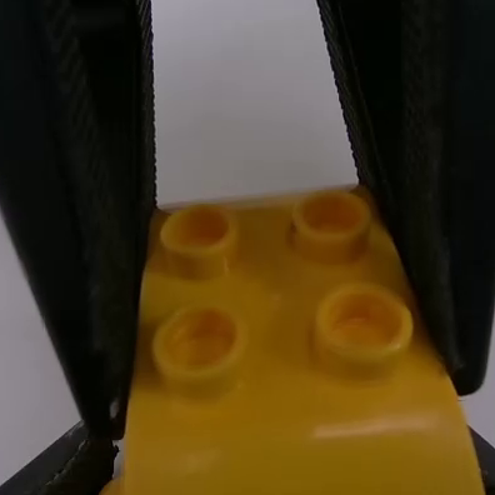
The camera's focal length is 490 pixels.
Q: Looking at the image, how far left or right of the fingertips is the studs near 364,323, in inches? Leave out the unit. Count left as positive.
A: -0.5
